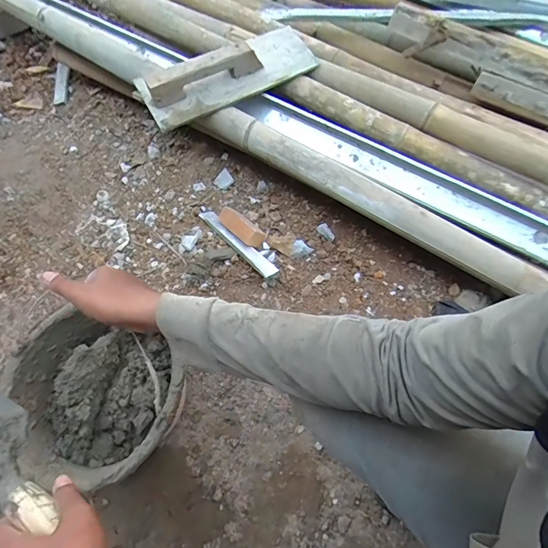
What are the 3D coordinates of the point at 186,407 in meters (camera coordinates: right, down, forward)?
(-0.169, 0.259, 0.730)

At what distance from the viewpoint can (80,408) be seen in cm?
56.5

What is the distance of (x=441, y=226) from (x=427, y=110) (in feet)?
0.810

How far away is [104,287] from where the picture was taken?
1.336ft

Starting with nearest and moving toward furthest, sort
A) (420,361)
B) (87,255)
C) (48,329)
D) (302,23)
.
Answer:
(420,361) < (48,329) < (87,255) < (302,23)

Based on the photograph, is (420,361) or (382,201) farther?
(382,201)

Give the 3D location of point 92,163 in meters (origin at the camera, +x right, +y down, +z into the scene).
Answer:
(-0.455, -0.276, 0.941)

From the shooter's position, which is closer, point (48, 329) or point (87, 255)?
point (48, 329)

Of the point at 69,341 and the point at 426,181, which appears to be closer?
the point at 69,341

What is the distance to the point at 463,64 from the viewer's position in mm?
909

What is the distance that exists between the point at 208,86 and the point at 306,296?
1.644 ft

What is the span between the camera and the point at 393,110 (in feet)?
2.622

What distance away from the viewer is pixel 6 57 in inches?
44.45

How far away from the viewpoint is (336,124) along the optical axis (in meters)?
0.778

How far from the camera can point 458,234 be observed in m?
0.702

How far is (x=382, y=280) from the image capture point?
82.5 centimetres

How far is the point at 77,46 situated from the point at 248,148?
1.610ft

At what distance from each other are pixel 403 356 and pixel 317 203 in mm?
601

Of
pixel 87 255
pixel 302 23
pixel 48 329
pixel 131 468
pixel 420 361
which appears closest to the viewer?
pixel 420 361

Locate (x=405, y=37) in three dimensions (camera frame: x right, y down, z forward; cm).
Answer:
(32.2, -57.6, 91.1)

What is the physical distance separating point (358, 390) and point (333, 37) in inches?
39.97

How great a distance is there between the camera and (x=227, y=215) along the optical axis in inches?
33.41

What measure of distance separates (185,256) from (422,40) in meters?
0.753
